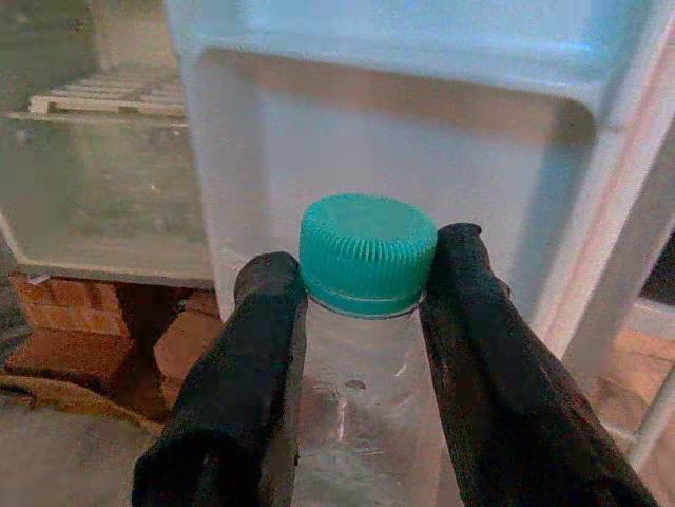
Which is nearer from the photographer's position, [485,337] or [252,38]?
[485,337]

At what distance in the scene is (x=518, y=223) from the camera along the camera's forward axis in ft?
1.045

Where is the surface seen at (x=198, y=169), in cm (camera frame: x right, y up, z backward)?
(-13.2, 7.7, -40.9)

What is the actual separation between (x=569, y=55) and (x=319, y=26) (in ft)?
0.603

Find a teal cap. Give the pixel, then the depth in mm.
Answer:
[368,255], 82 mm

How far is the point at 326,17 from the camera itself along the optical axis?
327 mm

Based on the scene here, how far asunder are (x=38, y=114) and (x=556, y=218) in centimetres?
70.7

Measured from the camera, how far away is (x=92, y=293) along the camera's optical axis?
742 mm

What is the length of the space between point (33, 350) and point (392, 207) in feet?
2.951

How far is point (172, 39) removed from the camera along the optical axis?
34.1 cm

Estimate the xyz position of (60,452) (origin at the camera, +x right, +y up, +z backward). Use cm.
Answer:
(-44.7, -32.9, -68.7)

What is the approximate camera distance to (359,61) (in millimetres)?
277

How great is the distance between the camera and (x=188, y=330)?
2.144 ft

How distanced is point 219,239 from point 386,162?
199 millimetres

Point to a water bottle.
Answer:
(359, 349)

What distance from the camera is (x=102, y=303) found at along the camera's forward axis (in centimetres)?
75.4

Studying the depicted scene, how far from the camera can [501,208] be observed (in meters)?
0.323

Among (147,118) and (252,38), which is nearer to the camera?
(252,38)

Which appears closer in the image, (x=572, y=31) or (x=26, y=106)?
(x=572, y=31)
